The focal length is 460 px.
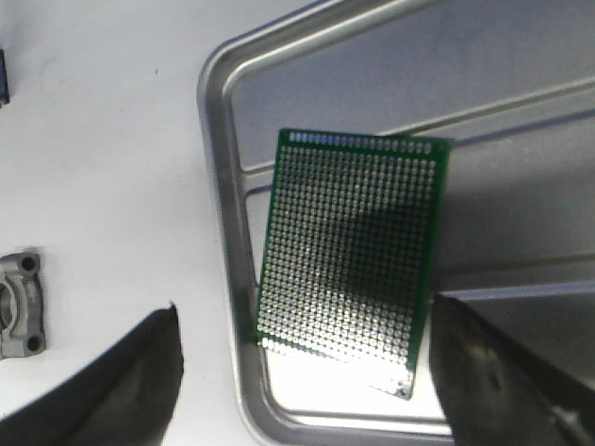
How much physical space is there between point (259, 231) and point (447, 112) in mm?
77

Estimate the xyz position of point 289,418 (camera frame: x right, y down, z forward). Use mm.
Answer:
(-3, 69, 167)

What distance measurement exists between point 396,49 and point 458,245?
0.064 m

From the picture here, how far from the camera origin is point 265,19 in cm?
17.3

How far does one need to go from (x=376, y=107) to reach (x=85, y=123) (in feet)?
0.493

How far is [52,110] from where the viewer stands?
0.239 metres

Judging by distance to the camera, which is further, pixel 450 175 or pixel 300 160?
pixel 300 160

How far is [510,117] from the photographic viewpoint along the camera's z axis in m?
0.130

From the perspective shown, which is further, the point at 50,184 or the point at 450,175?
the point at 50,184

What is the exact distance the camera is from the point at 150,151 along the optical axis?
0.204 metres

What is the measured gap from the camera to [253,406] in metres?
0.170

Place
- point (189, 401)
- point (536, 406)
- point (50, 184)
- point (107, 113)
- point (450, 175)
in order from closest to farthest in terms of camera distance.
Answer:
point (536, 406) < point (450, 175) < point (189, 401) < point (107, 113) < point (50, 184)

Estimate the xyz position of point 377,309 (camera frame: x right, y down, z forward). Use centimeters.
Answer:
(2.6, 2.8, 14.9)

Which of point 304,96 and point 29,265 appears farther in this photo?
point 29,265

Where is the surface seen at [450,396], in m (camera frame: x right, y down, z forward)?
(0.034, 0.039, 0.105)

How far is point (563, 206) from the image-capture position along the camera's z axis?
124mm

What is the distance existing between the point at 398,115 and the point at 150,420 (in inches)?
4.27

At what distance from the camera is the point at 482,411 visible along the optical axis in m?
0.090

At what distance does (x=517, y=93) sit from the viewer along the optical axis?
0.129 metres

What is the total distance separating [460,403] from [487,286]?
0.044 metres

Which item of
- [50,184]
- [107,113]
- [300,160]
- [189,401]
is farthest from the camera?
[50,184]

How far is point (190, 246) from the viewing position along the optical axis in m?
0.194

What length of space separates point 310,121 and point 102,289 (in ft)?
0.433
